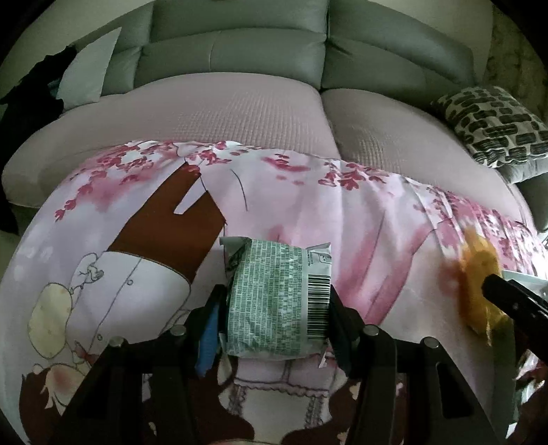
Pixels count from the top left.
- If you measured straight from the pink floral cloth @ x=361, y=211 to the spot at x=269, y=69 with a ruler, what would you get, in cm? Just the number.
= 69.5
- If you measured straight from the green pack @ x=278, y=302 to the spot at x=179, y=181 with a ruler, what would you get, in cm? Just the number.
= 14.9
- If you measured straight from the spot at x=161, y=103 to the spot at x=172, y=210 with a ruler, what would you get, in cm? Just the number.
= 38.7
